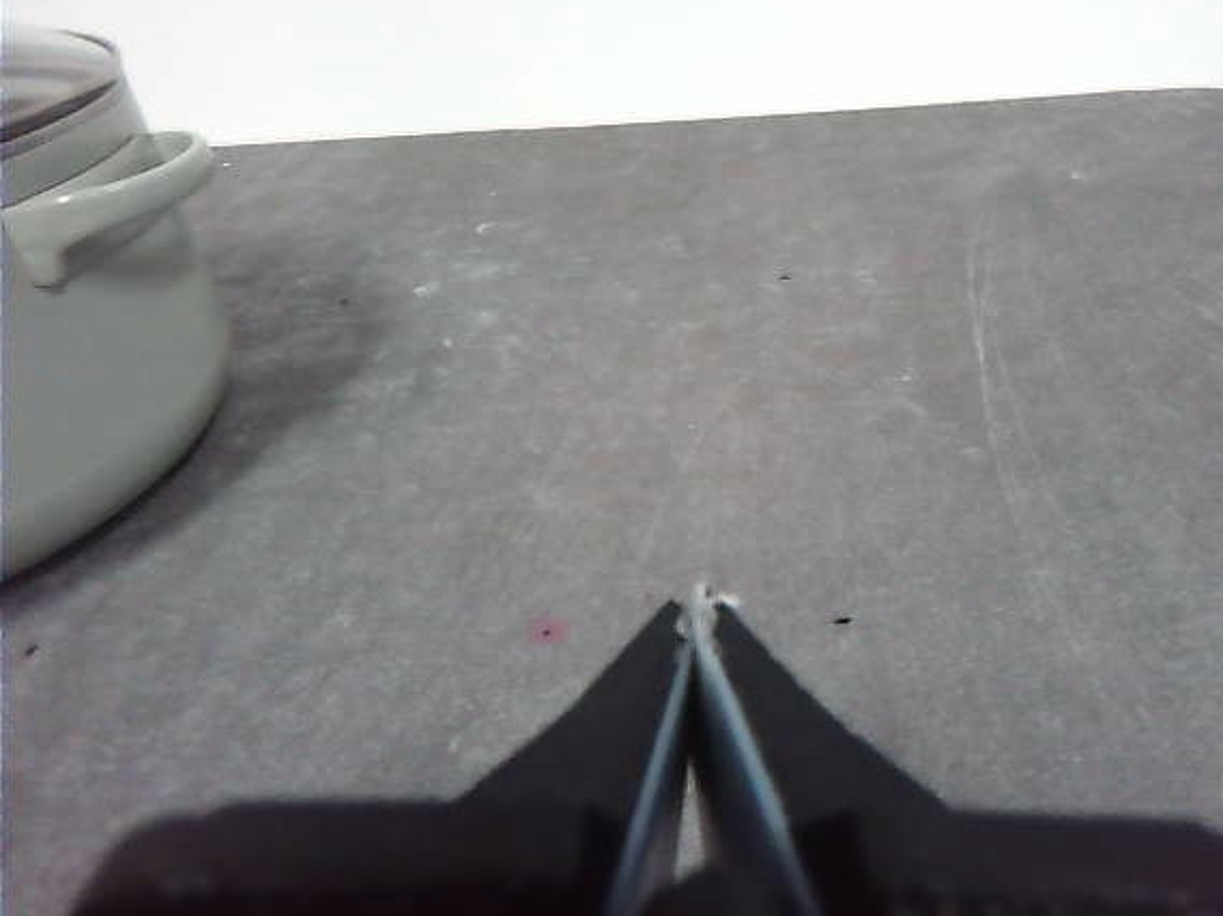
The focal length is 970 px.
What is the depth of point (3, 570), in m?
0.303
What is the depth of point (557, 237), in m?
0.555
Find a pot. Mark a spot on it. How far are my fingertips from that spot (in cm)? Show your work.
Where the fingertips would meet: pixel (704, 620), depth ≈ 13.4 cm
Pot: pixel (87, 330), depth ≈ 30.7 cm
Forward = object depth − fingertip depth = 30.7 − 13.4 = 17.3 cm
Right of the fingertips ≈ -19.5 cm
Down from the fingertips ≈ -5.9 cm
Total distance = √(forward² + right² + down²) = √(17.3² + (-19.5)² + (-5.9)²) = 26.7 cm
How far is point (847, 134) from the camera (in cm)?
68.8
